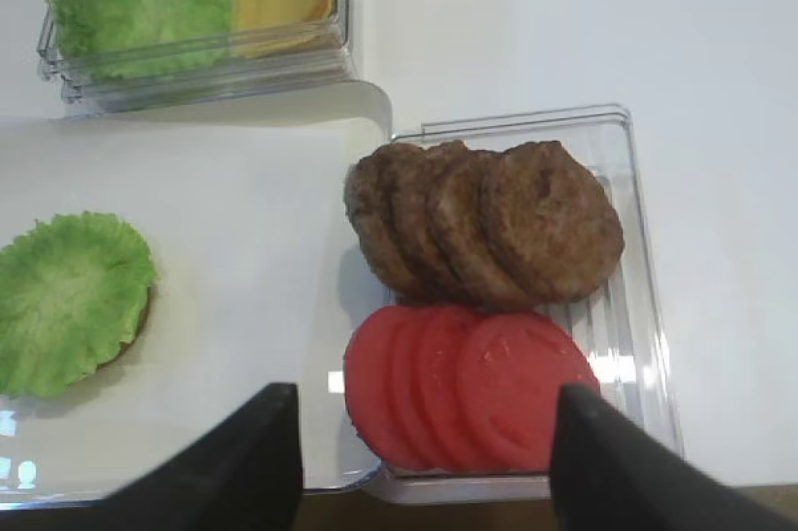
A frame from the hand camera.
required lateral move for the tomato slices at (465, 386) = right
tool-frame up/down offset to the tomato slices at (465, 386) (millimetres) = 82 down
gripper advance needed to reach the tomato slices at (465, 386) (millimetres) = 162
